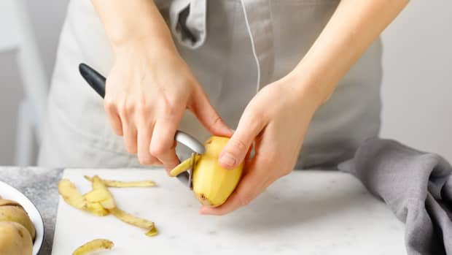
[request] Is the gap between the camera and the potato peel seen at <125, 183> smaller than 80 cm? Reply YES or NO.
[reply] NO
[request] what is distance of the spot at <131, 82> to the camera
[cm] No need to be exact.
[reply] That's 111 cm.
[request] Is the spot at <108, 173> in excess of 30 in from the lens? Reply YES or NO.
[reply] YES
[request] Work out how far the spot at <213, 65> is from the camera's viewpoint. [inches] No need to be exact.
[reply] Estimated at 49 in.
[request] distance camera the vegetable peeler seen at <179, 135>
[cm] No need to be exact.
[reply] Maybe 108 cm.
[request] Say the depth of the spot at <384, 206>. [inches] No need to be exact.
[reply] The camera is 46 in from the spot at <384, 206>.
